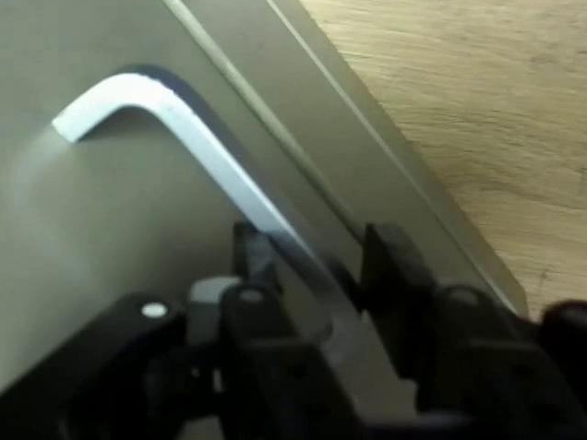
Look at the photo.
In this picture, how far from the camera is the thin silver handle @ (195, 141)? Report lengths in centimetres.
14.9 cm.
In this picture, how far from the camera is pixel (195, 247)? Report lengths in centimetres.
17.3 cm.
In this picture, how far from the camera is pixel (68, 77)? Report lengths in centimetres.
16.5 cm.
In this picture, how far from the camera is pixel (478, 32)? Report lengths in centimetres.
35.5 cm.
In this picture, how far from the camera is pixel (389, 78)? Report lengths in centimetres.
37.3 cm.
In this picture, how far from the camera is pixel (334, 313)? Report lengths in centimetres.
16.5 cm.
